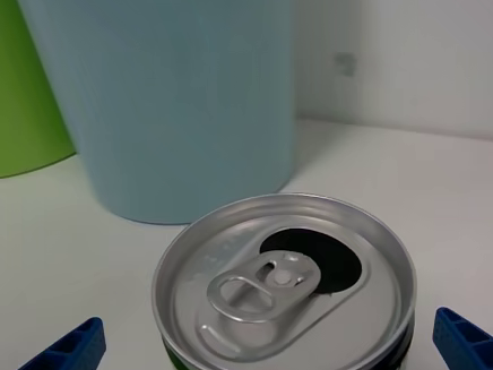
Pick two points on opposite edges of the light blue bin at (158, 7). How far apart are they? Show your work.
True size ≈ 13.7 cm
Edge pixels: (31, 29), (289, 25)
Apparent size = √((289 - 31)² + (29 - 25)²) = 258 px
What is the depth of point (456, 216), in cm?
26.2
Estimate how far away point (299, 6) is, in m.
0.334
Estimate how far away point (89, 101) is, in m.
0.234
